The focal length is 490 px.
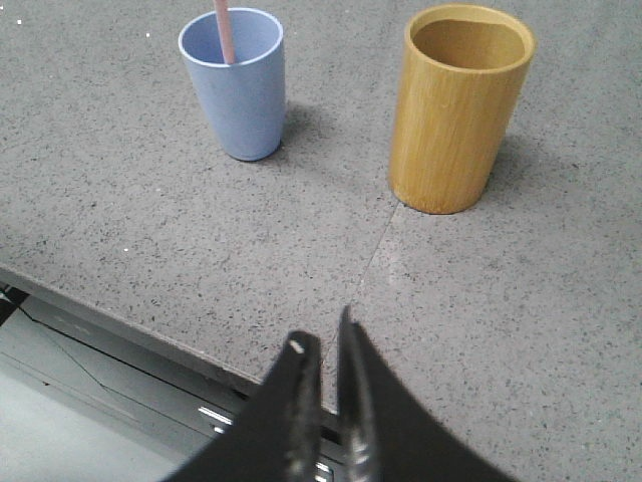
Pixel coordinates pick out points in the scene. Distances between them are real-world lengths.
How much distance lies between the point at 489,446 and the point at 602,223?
203mm

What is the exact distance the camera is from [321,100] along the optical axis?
1.606 feet

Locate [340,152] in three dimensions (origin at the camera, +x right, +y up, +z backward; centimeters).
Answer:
(2.0, 7.0, -44.4)

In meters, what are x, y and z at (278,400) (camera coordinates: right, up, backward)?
(-0.007, -0.028, -0.082)

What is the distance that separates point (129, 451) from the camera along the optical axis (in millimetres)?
1081

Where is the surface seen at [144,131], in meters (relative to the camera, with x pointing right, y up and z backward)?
(-0.164, 0.093, -0.471)

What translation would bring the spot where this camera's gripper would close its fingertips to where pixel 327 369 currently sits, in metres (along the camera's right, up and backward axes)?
(0.003, -0.059, -0.205)

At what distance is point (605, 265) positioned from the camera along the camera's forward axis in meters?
0.363

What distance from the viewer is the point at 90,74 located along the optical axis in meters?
0.528

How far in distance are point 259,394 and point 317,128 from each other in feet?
1.314

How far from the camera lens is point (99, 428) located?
1114mm

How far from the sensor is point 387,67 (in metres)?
0.521

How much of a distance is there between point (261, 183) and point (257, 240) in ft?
0.201

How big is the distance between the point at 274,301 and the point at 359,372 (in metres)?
0.266

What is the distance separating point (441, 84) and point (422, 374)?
182 millimetres

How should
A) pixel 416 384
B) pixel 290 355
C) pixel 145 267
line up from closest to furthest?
pixel 290 355, pixel 416 384, pixel 145 267

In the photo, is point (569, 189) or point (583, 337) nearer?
point (583, 337)

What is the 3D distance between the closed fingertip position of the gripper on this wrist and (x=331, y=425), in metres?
0.209

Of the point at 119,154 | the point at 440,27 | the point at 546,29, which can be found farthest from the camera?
the point at 546,29

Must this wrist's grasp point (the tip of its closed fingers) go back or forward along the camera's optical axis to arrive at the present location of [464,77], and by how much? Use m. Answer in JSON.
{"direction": "forward", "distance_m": 0.180}

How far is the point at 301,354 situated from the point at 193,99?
0.446 metres

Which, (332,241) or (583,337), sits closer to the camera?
(583,337)

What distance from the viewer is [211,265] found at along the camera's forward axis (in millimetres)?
373

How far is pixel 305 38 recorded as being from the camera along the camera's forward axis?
0.559 metres

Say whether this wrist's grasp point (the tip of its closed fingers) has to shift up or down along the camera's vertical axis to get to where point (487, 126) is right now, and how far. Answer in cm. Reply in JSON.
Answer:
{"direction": "up", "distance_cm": 10.0}

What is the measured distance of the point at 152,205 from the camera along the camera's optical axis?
0.413m
